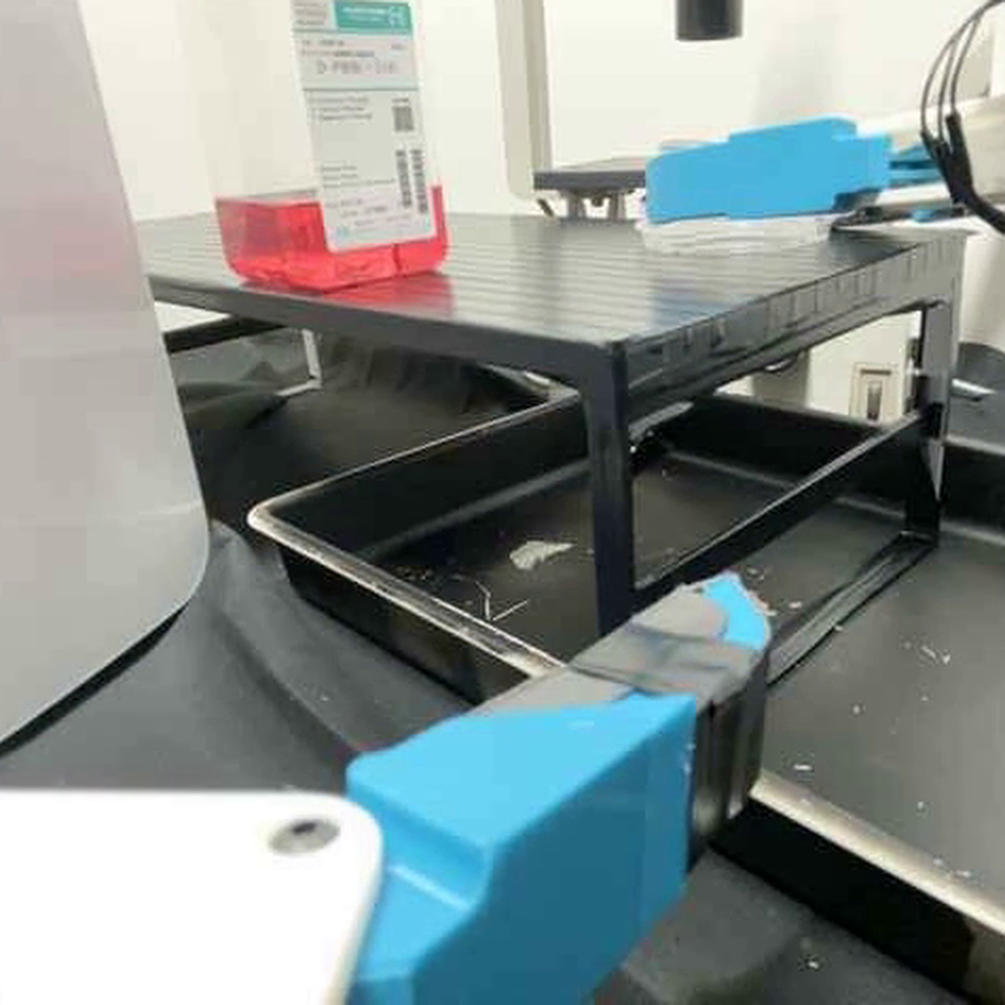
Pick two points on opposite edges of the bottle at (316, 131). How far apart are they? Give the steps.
Physical size ≈ 8.4 cm
Edges: (208, 147), (421, 117)
Apparent size = √((421 - 208)² + (147 - 117)²) = 215 px
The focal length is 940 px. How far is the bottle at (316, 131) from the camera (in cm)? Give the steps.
Distance from the camera = focal length · physical size / apparent size = 940 · 8.4 / 215 = 36.7 cm
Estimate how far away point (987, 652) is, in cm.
38.5
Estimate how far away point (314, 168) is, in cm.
35.1
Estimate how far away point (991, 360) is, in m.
0.740
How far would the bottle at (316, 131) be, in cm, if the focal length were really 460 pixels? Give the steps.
Distance from the camera = focal length · physical size / apparent size = 460 · 8.4 / 215 = 18.0 cm
